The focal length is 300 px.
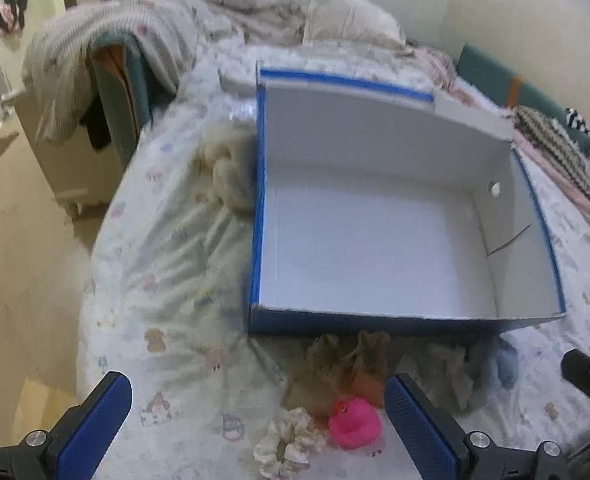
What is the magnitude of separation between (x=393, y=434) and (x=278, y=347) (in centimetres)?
14.1

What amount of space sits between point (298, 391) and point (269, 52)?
1018 millimetres

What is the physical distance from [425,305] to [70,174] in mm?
1028

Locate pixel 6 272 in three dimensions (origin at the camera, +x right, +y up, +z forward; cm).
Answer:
(-108.3, -7.2, 75.5)

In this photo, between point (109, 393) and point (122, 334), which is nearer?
point (109, 393)

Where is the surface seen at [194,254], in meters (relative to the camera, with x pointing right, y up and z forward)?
(-0.114, -0.015, 0.331)

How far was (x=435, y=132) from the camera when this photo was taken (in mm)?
326

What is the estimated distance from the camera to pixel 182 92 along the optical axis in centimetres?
52.8

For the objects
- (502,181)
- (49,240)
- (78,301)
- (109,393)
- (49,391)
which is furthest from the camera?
(49,240)

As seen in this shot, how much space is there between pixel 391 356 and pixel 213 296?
19.3 cm

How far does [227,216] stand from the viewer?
368 millimetres

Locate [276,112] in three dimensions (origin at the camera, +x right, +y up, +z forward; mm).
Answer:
(-16, 139, 310)

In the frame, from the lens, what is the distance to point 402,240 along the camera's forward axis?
360mm

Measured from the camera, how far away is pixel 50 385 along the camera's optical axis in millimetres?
568

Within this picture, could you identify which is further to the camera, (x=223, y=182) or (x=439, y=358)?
(x=223, y=182)

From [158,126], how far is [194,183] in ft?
0.562

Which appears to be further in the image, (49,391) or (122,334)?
(49,391)

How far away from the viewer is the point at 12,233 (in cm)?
86.8

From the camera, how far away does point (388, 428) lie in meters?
0.233

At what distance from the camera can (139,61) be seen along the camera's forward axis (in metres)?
0.428

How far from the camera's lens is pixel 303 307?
304 mm

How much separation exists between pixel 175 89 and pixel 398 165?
0.456m

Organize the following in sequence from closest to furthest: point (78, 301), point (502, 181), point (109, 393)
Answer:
1. point (109, 393)
2. point (502, 181)
3. point (78, 301)
